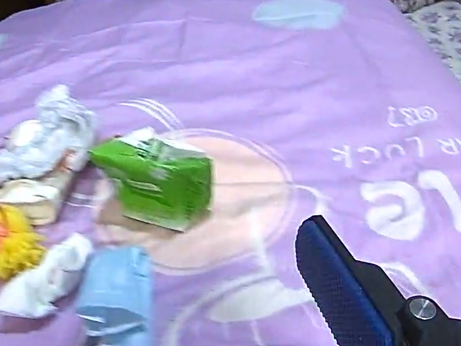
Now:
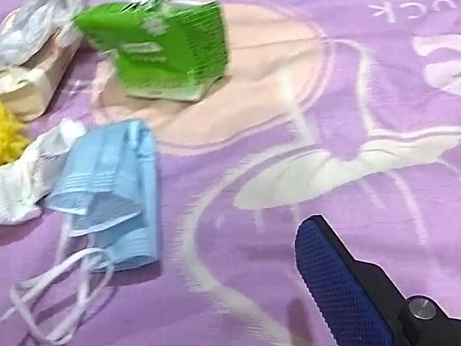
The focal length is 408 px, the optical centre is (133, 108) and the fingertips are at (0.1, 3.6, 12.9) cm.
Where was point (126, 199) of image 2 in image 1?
[132, 312]
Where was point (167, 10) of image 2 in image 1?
[168, 155]
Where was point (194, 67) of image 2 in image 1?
[184, 205]
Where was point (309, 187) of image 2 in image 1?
[265, 307]
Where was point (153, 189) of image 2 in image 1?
[149, 302]
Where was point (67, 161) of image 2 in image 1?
[85, 278]
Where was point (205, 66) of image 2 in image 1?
[193, 205]
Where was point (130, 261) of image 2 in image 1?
out of view
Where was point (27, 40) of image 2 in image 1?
[43, 159]
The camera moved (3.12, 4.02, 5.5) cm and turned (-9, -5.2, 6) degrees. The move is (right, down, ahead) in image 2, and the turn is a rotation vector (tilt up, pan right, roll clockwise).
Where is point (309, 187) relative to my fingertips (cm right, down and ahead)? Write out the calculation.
Same point in image 1: (265, 307)
Lens distortion: too large to triangulate
Estimated depth ≈ 15.9 cm
Right of the camera ≈ 7.4 cm
Down from the camera ≈ 3.3 cm
From the fingertips = (right, down, depth) - fingertips = (7.4, 3.3, 15.9) - (0.1, 3.6, 12.9) = (7.3, -0.3, 3.0) cm
Between the fingers? no
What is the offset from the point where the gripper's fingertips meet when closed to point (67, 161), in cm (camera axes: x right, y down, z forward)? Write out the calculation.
Same point in image 1: (85, 278)
Lens distortion: large, but it mostly cancels out here
With the camera's turn undone = (85, 278) rotated by (9, 5.2, -6) degrees = (137, 208)
Parallax in x = 137 - 67 = 70 px
Pixels from centre = 137 - 133 = 4 px
Depth = (focal length * move right - pixels from centre * move ahead) / parallax = (408 * 3.12 - 4 * 5.5) / 70 = (1272.96 - 22) / 70 = 1250.96 / 70 = 17.9 cm
Right of the camera = (x - centre x) * depth / focal length = (67 - 133) * 17.9 / 408 = -2.9 cm
Down from the camera = (y - centre y) * depth / focal length = (161 - 108) * 17.9 / 408 = 2.3 cm
From the fingertips = (right, down, depth) - fingertips = (-2.9, 2.3, 17.9) - (0.1, 3.6, 12.9) = (-3.0, -1.3, 5.0) cm
Between the fingers? no
